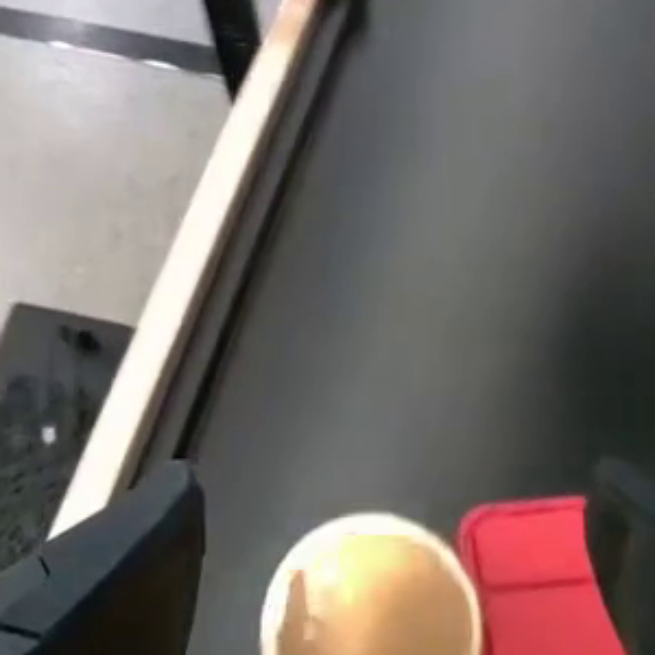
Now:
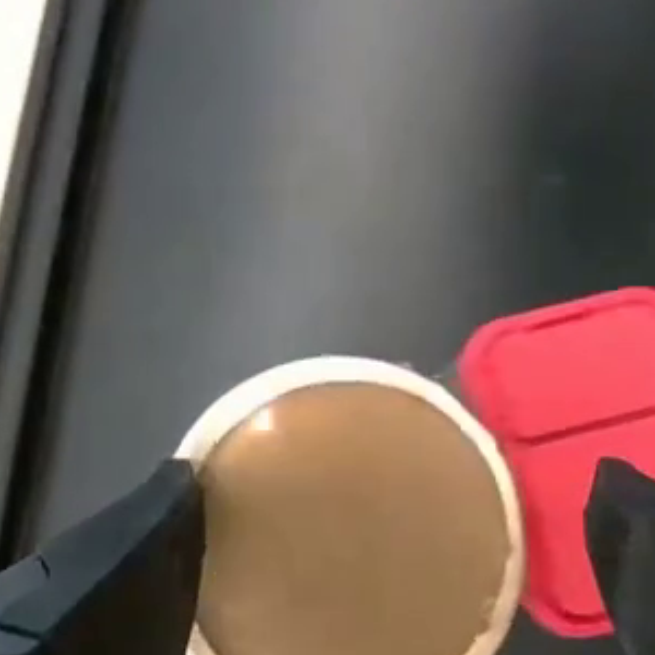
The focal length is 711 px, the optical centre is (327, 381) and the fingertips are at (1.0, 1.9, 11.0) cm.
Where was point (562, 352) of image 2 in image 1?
[527, 533]
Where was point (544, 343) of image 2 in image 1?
[516, 525]
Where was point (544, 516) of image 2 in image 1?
[499, 639]
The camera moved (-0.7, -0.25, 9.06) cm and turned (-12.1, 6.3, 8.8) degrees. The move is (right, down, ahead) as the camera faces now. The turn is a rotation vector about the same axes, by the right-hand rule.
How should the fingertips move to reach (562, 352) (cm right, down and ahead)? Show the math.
In image 1: (527, 533)
Lens distortion: small
Without the rotation = (527, 533) rotated by (12.1, -6.3, -8.8) degrees = (451, 354)
Shift in x = 451 - 562 = -111 px
Pixels from centre = 451 - 327 = 124 px
Depth = (focal length · move right - pixels from centre · move ahead) / shift = (711 · (-0.7) - 124 · 9.06) / (-111) = (-497.7 - 1123.44) / (-111) = -1621.14 / (-111) = 14.6 cm
Right of the camera = (x - centre x) · depth / focal length = (562 - 327) · 14.6 / 711 = 4.8 cm
Down from the camera = (y - centre y) · depth / focal length = (352 - 381) · 14.6 / 711 = -0.6 cm
From the fingertips = (right, down, depth) - fingertips = (4.8, -0.6, 14.6) - (1.0, 1.9, 11.0) = (3.8, -2.5, 3.6) cm
Between the fingers? no
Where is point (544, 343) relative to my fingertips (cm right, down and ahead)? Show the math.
In image 1: (516, 525)
Lens distortion: small
Without the rotation = (516, 525) rotated by (12.1, -6.3, -8.8) degrees = (440, 348)
Shift in x = 440 - 544 = -104 px
Pixels from centre = 440 - 327 = 113 px
Depth = (focal length · move right - pixels from centre · move ahead) / shift = (711 · (-0.7) - 113 · 9.06) / (-104) = (-497.7 - 1023.78) / (-104) = -1521.48 / (-104) = 14.6 cm
Right of the camera = (x - centre x) · depth / focal length = (544 - 327) · 14.6 / 711 = 4.5 cm
Down from the camera = (y - centre y) · depth / focal length = (343 - 381) · 14.6 / 711 = -0.8 cm
From the fingertips = (right, down, depth) - fingertips = (4.5, -0.8, 14.6) - (1.0, 1.9, 11.0) = (3.5, -2.7, 3.6) cm
Between the fingers? no
